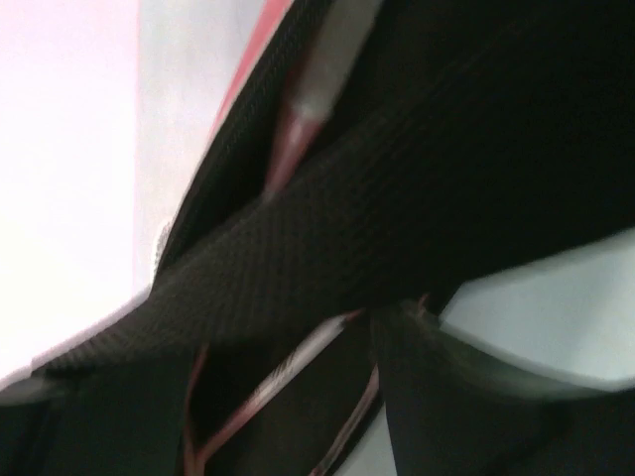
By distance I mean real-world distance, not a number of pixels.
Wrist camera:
The direct distance between point (x=624, y=299) and point (x=72, y=431) works out to 13.6 centimeters.
Of the pair point (x=624, y=299) and point (x=116, y=340), the one farther out is point (x=624, y=299).
How much farther point (x=68, y=62) is than point (x=72, y=431) from the camera: 39.1 centimeters.
From the viewpoint of this photo, point (x=118, y=421) is 7.7 centimeters away.
Point (x=91, y=112) and point (x=116, y=340) sit about 48.0 centimeters from each other.
Measured in 3D, the distance from point (x=68, y=62) to point (x=118, y=421) is 50.0 centimeters.
Point (x=1, y=159) lies at roughly 44.0 centimeters from the camera.
